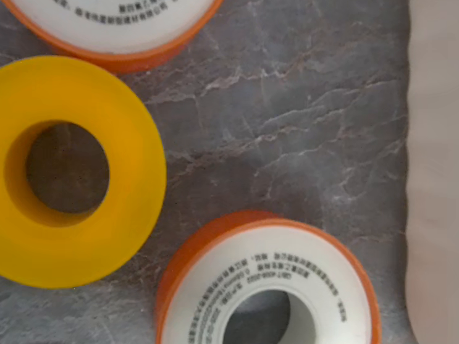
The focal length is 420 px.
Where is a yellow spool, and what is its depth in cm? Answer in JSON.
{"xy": [43, 246], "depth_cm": 11.1}
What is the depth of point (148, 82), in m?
0.137
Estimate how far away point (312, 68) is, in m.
0.147
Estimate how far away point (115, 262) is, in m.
0.114
